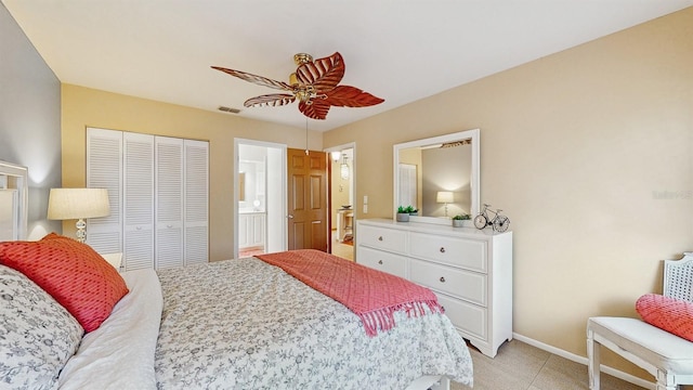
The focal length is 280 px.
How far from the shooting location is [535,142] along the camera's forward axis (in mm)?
2369

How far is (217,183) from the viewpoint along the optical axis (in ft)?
12.6

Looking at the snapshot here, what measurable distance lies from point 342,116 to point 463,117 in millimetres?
1755

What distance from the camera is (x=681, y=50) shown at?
175cm

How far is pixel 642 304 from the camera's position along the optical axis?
168 centimetres

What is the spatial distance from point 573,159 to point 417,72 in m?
1.48

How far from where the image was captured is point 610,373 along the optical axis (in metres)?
1.99

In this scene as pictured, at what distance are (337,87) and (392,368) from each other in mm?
1813

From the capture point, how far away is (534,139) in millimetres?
2375

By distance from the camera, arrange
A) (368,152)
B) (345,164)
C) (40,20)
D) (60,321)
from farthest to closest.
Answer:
(345,164) > (368,152) > (40,20) > (60,321)

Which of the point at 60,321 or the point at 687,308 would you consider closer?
the point at 60,321

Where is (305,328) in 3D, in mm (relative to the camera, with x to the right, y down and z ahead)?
(-183, 602, 1240)

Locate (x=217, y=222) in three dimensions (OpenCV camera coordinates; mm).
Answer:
(-1798, 384, 3830)

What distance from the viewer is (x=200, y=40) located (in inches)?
81.1

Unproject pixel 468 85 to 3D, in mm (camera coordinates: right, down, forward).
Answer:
(1250, -1127, 2828)

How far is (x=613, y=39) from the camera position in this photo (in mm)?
1985

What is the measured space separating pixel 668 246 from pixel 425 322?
5.62ft

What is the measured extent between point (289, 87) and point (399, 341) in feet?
5.89

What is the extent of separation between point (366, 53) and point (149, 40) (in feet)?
5.39

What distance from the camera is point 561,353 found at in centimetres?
222

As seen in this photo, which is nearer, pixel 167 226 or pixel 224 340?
pixel 224 340

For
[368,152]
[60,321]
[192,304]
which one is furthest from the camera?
[368,152]

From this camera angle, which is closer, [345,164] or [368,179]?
[368,179]
